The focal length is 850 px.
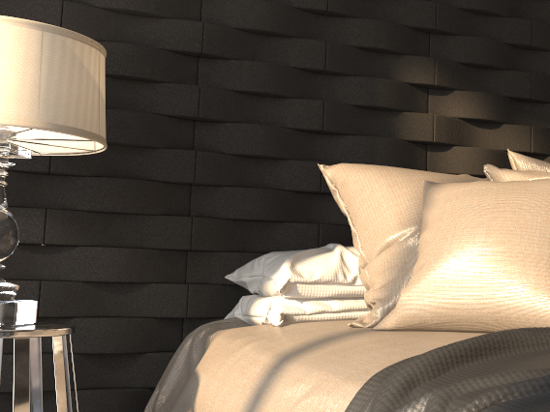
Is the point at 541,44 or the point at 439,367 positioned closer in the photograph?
the point at 439,367

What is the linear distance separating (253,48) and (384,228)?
0.88 metres

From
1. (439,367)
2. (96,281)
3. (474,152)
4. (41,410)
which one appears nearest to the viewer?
(439,367)

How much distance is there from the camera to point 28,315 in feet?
6.60

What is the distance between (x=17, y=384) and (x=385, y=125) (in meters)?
1.49

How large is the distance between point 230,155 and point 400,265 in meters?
0.83

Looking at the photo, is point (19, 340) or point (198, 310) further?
point (198, 310)

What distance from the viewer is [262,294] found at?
98.4 inches

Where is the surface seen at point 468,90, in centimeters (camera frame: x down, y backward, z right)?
(-41, -295, 68)

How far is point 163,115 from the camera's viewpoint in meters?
2.63

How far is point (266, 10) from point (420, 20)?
1.81 feet

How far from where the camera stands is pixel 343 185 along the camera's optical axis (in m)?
2.30

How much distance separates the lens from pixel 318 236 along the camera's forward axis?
2.72 m

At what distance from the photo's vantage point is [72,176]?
2549 mm

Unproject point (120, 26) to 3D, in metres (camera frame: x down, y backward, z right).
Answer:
(-0.54, -2.62, -0.45)

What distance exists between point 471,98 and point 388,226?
98 centimetres

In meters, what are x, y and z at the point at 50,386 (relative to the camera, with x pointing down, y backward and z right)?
(0.49, -2.47, -0.60)

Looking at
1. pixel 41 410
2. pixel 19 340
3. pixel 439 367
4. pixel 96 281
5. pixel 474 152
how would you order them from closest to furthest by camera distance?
pixel 439 367 < pixel 19 340 < pixel 41 410 < pixel 96 281 < pixel 474 152

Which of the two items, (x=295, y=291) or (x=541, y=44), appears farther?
(x=541, y=44)

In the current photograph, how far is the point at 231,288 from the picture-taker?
2655 mm

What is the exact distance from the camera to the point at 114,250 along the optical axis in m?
2.53

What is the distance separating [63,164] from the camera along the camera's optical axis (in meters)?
2.51

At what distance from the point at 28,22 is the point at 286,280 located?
0.85 meters
